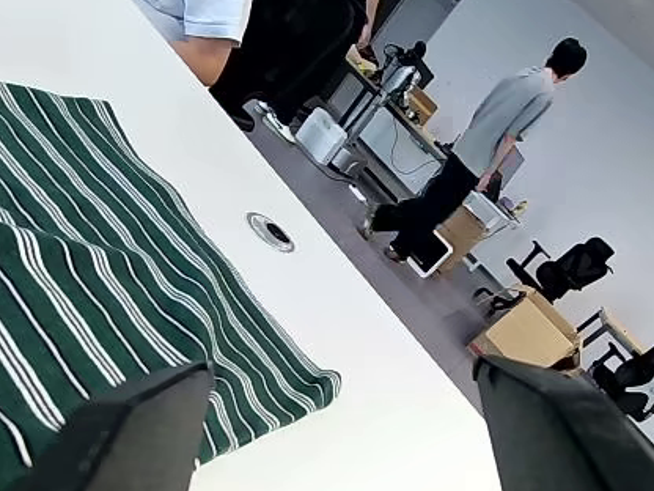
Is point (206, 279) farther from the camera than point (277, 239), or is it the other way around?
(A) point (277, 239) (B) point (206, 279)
A
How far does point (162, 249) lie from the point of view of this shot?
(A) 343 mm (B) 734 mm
A
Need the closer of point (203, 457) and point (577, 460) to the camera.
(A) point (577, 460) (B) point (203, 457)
A
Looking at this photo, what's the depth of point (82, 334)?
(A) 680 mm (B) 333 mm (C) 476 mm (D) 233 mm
D
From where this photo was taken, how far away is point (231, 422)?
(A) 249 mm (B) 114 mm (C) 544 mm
A
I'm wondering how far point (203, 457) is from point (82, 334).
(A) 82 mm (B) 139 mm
A
